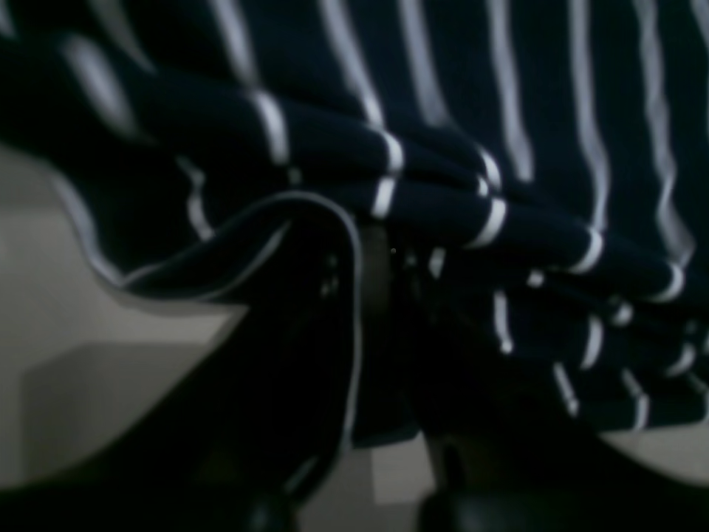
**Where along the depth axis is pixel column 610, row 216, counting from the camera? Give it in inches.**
5.5

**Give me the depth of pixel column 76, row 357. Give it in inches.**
3.9

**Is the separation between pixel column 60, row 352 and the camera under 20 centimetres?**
yes

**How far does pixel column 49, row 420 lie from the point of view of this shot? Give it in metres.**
0.099

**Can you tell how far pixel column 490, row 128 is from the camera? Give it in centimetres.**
12.6

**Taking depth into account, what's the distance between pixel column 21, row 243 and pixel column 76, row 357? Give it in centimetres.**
2.9

